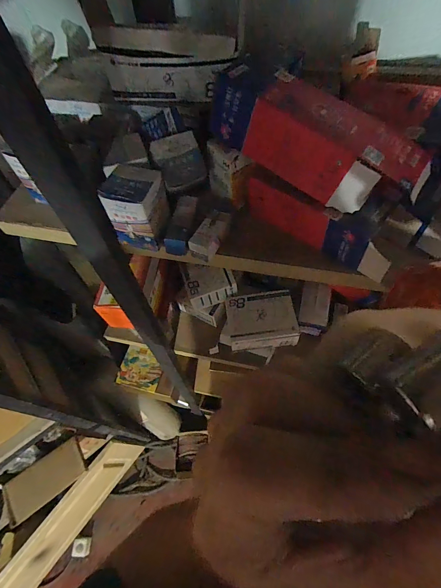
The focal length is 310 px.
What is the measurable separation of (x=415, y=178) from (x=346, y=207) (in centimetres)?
5.7

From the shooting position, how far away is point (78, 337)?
0.930 m

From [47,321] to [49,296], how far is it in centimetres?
7.1

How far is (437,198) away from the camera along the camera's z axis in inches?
11.56

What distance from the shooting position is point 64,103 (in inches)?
15.05

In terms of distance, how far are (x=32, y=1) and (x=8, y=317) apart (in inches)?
23.79

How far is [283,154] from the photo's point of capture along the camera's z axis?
28.7 cm

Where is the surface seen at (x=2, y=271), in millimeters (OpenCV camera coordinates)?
(-490, -51, 696)

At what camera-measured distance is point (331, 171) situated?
0.271 metres

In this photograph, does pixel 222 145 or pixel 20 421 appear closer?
pixel 222 145

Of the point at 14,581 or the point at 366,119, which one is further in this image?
the point at 14,581

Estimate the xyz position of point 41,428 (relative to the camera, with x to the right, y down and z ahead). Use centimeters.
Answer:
(-36.6, 27.5, 63.3)

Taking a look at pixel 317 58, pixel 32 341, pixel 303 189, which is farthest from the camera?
pixel 32 341

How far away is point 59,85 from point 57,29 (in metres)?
0.152

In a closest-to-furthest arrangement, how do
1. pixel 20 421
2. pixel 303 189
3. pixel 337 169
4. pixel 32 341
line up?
pixel 337 169 < pixel 303 189 < pixel 20 421 < pixel 32 341

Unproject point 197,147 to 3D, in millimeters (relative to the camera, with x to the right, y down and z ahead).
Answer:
(-24, -151, 322)

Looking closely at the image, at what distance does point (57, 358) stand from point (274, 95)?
2.912 ft

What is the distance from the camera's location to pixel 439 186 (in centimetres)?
29.2

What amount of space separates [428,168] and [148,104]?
0.307m

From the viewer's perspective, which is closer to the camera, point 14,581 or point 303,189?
point 303,189

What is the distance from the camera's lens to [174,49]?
310 millimetres

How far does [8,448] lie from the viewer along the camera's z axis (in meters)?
0.610

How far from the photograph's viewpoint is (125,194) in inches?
11.24
